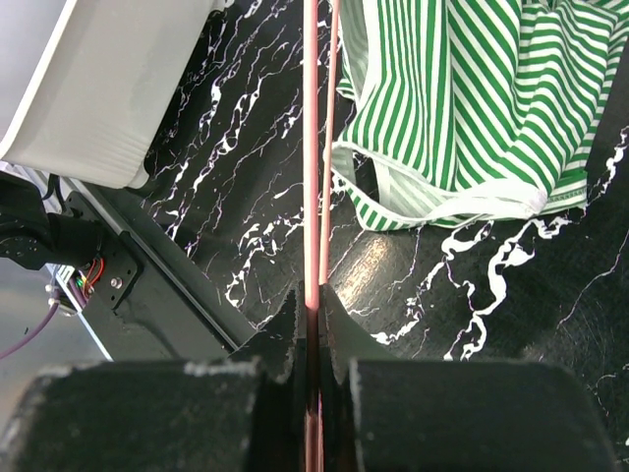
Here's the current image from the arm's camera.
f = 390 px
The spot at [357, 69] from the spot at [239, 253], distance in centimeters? Around 21.8 cm.
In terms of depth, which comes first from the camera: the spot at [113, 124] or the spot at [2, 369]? The spot at [113, 124].
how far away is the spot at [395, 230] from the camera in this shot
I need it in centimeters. Around 34.7 cm.
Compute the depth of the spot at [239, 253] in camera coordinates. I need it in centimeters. Around 41.7 cm.
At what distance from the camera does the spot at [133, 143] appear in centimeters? Around 45.7 cm.
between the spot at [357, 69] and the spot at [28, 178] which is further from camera The spot at [28, 178].
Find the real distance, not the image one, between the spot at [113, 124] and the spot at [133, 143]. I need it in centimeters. Around 3.4 cm.
